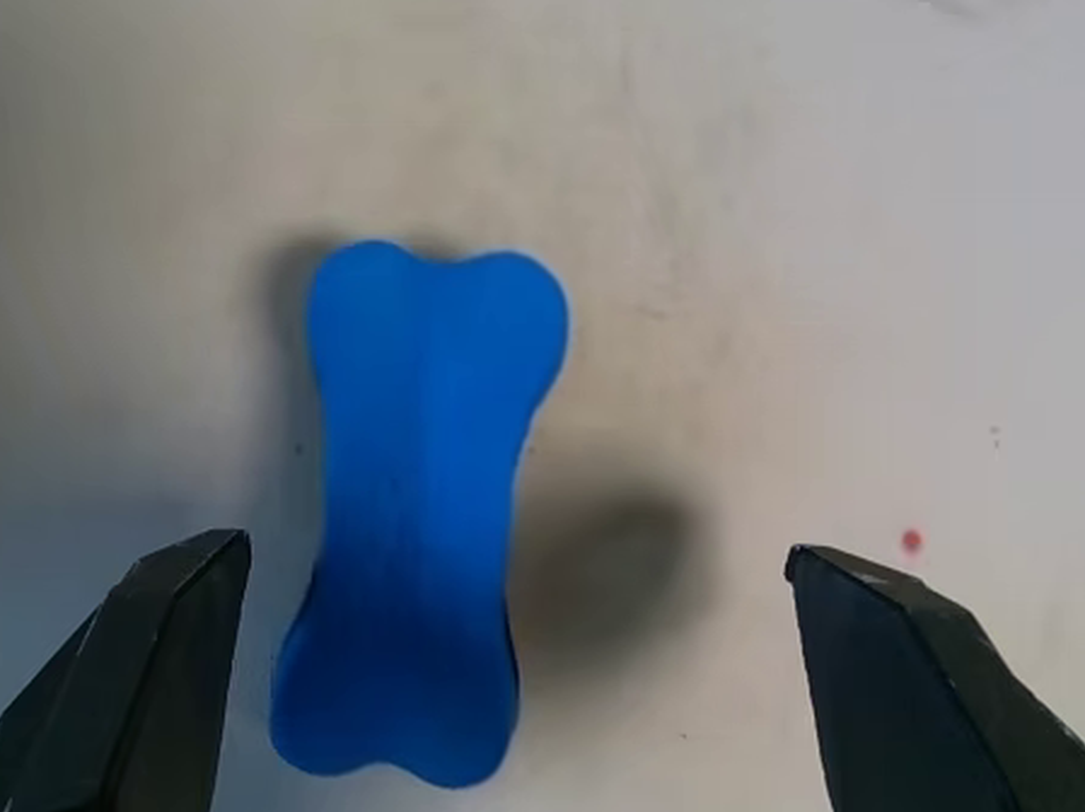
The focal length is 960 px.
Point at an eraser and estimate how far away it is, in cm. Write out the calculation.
Pixel: (412, 520)
Edges: (365, 767), (435, 257)
Span in pixels = √((435 − 365)² + (767 − 257)²) = 515 px
Physical span ≈ 6.4 cm
Depth = focal length × physical span ÷ span in pixels = 960 × 6.4 ÷ 515 = 11.9 cm
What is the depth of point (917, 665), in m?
0.09
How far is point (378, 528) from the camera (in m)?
0.12
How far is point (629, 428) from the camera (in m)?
0.13
